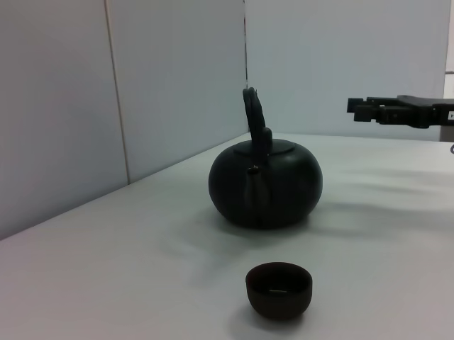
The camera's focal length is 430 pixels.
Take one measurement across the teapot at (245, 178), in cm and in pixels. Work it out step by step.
Real size ≈ 11.4 cm
Edge pixels: (215, 206), (288, 141)
Size in the image = √((288 - 215)² + (206 - 141)²) = 98 px
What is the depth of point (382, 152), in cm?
77.9
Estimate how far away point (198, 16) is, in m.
0.803
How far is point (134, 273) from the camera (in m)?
0.418
